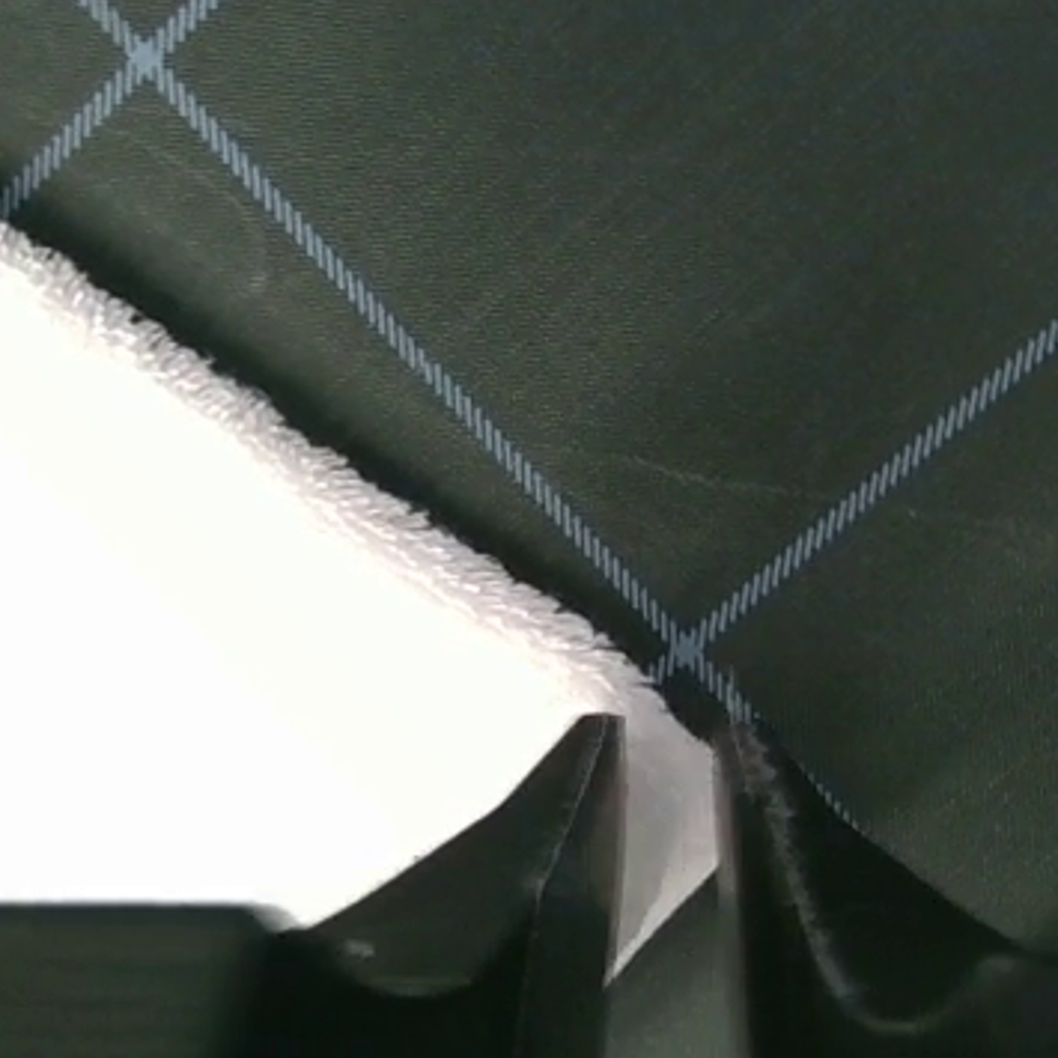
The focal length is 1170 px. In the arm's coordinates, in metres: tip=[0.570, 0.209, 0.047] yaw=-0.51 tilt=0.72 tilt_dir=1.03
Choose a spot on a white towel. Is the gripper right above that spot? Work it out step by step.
White towel: pixel (81, 636)
Going straight down, the gripper lands at: (663, 701)
Error right in the picture ~ -0.083 m
Error up in the picture ~ 0.011 m
Picture right, in the arm's axes = (cos(yaw), sin(yaw)) = (cos(-0.51), sin(-0.51)) = (0.873, -0.488)
Picture up, in the arm's axes = (-sin(yaw), cos(yaw)) = (0.488, 0.873)
Move = error right * picture right + error up * picture up = -0.083 * (0.873, -0.488) + 0.011 * (0.488, 0.873) = (-0.067, 0.050) m
New position = tip + move = (0.570, 0.209) + (-0.067, 0.050) = (0.503, 0.259) m
Distance to move = sqrt((-0.067)**2 + 0.050**2) = 0.084 m
Lined up (within 0.02 m)? 0.084 >= 0.02, so no
